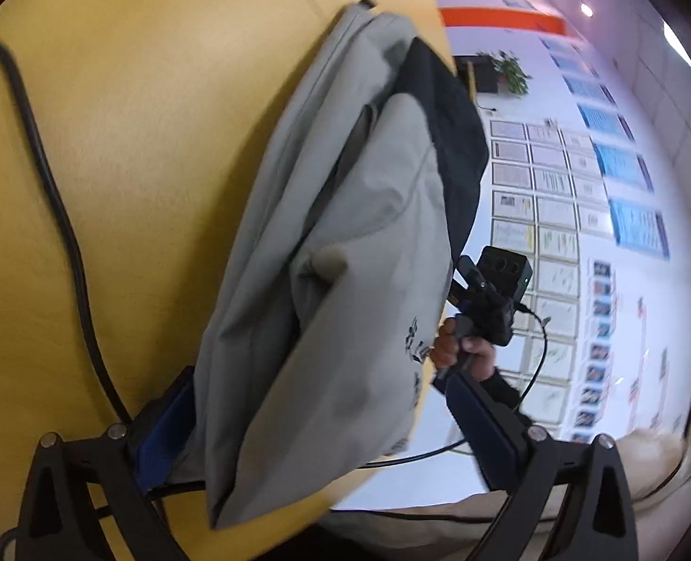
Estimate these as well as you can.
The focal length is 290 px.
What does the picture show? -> A grey and black piece of clothing lies on a yellow table in front of a gripper, with a hand holding another device nearby.
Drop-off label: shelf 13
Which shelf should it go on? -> Shelf 13
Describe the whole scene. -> A crumpled grey garment with a black section rests on a yellow tabletop, with black cables running nearby. Two dark gripper fingers reach in from the edge of the view, and a person's hand holds a black device beyond the garment. In the background is a pale wall covered with framed documents and blue posters.
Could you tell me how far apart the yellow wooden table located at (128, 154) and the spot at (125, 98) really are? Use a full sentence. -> The distance from the yellow wooden table located at (128, 154) to the spot at (125, 98) is 21 mm.
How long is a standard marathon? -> About 42.2 kilometres
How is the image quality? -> The room is brightly lit, but the image is a little soft and the background is blurry.
